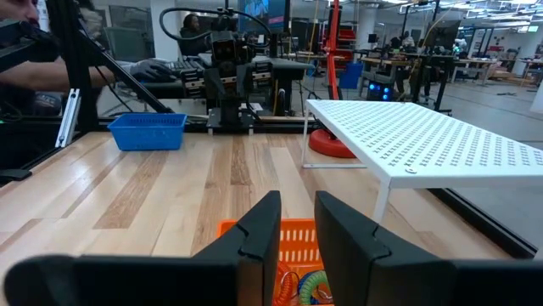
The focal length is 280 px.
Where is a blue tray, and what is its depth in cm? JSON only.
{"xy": [142, 131], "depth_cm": 58.2}
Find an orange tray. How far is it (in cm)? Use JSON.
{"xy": [299, 246], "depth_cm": 30.8}
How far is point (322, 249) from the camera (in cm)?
9.3
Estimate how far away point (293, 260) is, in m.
0.310
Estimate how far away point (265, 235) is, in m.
0.070
